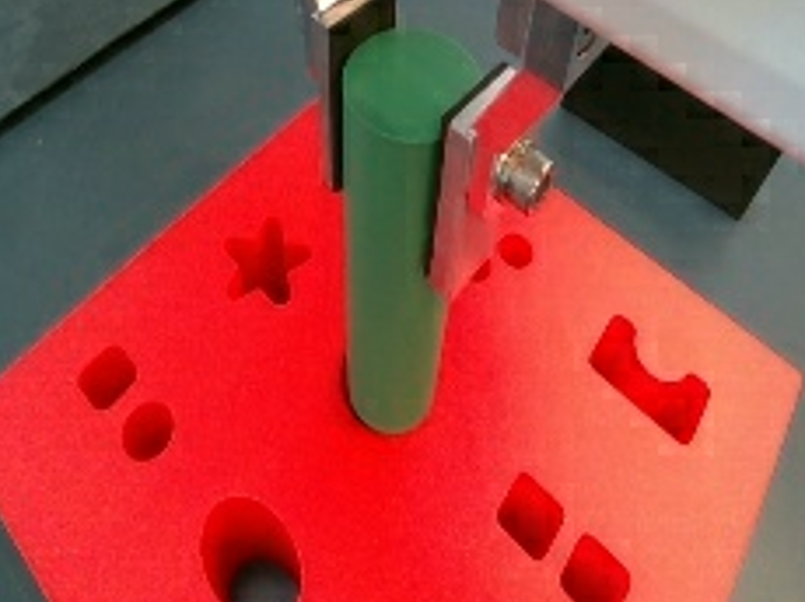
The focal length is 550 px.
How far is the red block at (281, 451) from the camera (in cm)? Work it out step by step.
Physical size ≈ 25.4 cm
Edges: (19, 364), (726, 600)
Apparent size = √((726 - 19)² + (600 - 364)²) = 745 px
Distance from the camera = focal length × physical size / apparent size = 550 × 25.4 / 745 = 18.8 cm
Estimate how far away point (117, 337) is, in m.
0.211
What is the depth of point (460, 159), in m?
0.111
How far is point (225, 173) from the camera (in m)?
0.322
